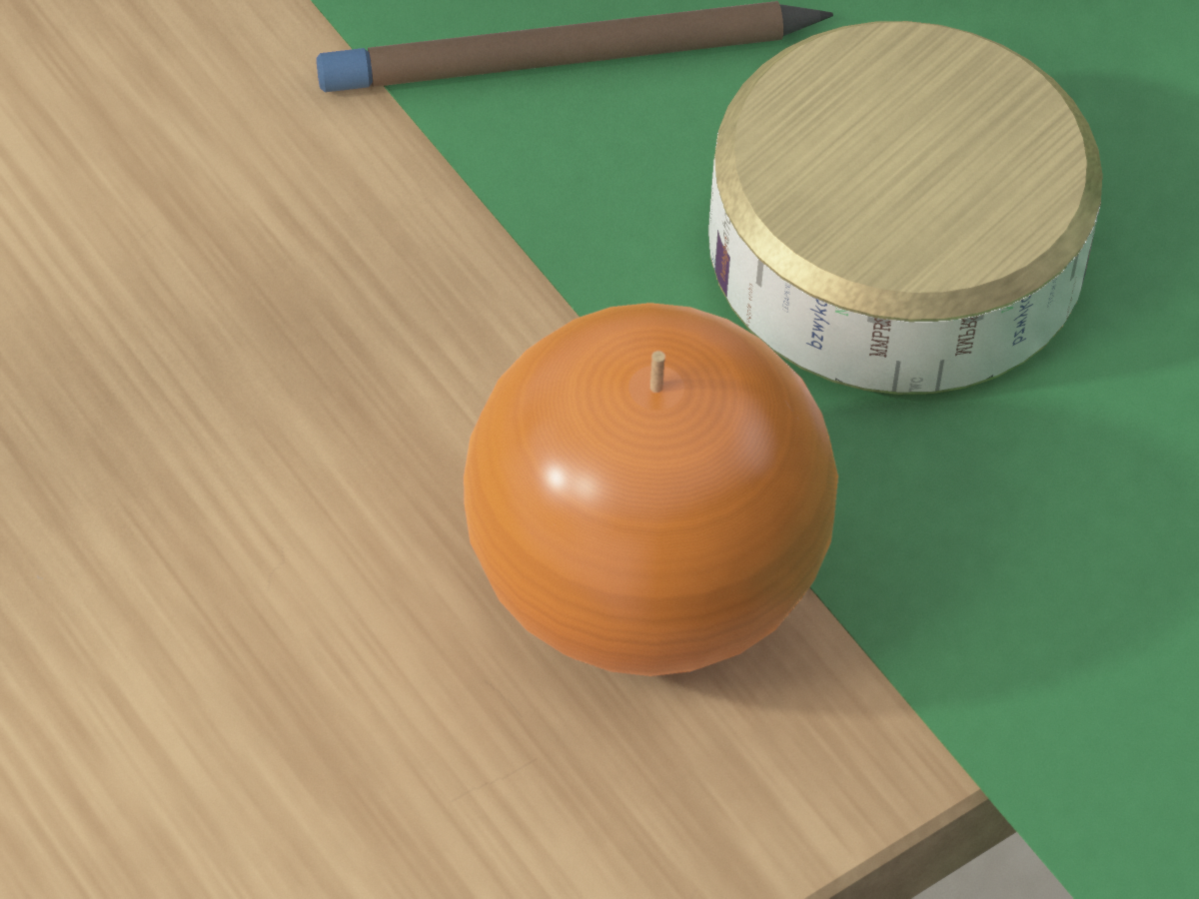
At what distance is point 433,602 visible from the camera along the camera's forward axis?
74.2 centimetres

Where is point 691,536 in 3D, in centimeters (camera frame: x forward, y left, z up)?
(68.1, -1.8, -1.7)

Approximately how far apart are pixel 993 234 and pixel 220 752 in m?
0.198

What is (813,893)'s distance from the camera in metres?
0.704

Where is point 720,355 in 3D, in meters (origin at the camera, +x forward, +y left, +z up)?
(0.696, -0.024, 0.019)

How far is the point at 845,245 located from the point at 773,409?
0.240 ft

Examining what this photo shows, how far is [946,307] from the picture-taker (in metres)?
0.748

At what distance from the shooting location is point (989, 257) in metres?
0.754

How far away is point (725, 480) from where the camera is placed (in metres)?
0.683

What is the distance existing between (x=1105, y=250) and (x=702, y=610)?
165 mm

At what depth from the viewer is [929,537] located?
0.754m

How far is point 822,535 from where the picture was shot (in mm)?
704

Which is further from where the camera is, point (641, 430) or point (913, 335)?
point (913, 335)

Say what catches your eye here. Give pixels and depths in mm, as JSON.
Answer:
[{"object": "pen", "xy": [562, 45], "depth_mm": 822}]

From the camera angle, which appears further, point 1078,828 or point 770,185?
point 770,185

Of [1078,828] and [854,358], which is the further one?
[854,358]

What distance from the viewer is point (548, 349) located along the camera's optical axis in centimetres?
70.4

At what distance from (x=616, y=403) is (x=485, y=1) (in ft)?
0.605
